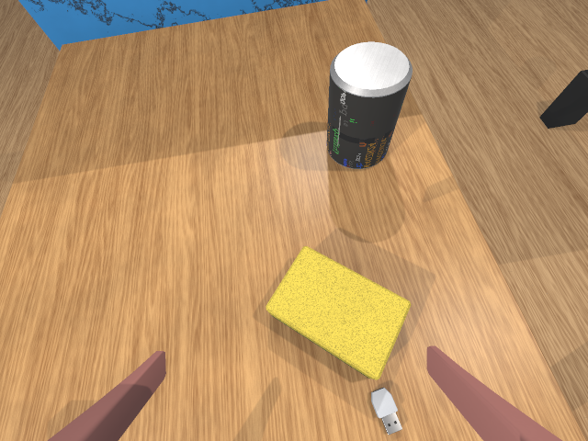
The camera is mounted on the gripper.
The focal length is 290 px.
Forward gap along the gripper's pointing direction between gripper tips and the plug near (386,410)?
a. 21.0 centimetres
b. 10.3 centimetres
b. 10.3 centimetres
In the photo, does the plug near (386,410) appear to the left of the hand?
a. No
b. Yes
a. No
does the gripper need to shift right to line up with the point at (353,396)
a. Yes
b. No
a. Yes
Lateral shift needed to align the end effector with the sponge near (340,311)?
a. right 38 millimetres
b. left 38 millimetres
a. right 38 millimetres
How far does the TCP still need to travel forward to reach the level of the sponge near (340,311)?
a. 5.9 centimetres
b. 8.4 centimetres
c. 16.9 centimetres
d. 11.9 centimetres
d. 11.9 centimetres
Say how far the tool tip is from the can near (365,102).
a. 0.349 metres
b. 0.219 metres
b. 0.219 metres
